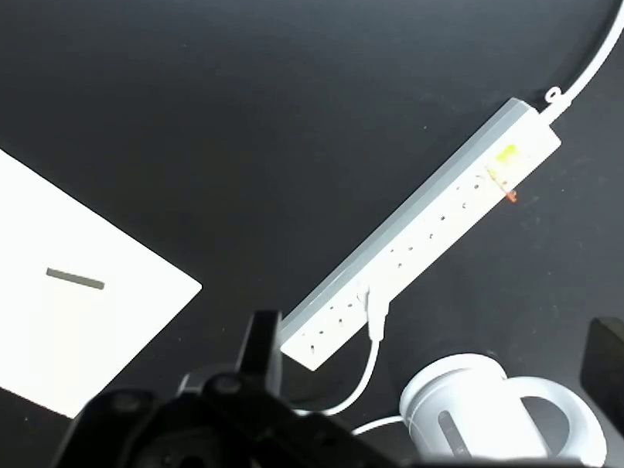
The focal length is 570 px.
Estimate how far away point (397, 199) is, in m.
0.55
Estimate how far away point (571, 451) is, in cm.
74.2
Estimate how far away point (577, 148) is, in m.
0.56
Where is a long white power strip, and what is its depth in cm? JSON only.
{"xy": [513, 141], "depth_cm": 50.1}
